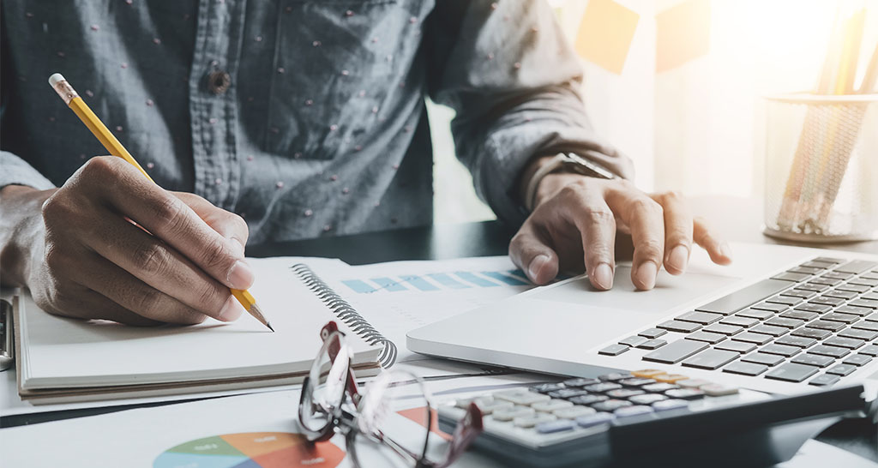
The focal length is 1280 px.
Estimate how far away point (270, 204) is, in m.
1.017
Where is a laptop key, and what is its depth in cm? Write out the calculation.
Position in the image: (744, 297)
Edge pixels: (698, 311), (789, 282)
Apparent size = √((789 - 698)² + (311 - 282)²) = 96 px
Physical size ≈ 5.1 cm
Distance = focal length · physical size / apparent size = 1280 · 5.1 / 96 = 68.0 cm
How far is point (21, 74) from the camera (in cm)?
93.0
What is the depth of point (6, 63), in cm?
93.7
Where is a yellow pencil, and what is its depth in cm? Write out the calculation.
Position in the image: (126, 155)
Edge pixels: (52, 75), (272, 331)
Apparent size = √((272 - 52)² + (331 - 75)²) = 338 px
Physical size ≈ 18.2 cm
Distance = focal length · physical size / apparent size = 1280 · 18.2 / 338 = 68.9 cm
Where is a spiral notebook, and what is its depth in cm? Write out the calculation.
Position in the image: (191, 348)
Edge pixels: (17, 366), (381, 334)
Apparent size = √((381 - 17)² + (366 - 334)²) = 365 px
Physical size ≈ 17.5 cm
Distance = focal length · physical size / apparent size = 1280 · 17.5 / 365 = 61.4 cm
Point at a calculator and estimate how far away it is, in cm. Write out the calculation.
Position in the image: (648, 422)
Edge pixels: (441, 425), (866, 411)
Apparent size = √((866 - 441)² + (425 - 411)²) = 425 px
Physical size ≈ 16.3 cm
Distance = focal length · physical size / apparent size = 1280 · 16.3 / 425 = 49.1 cm
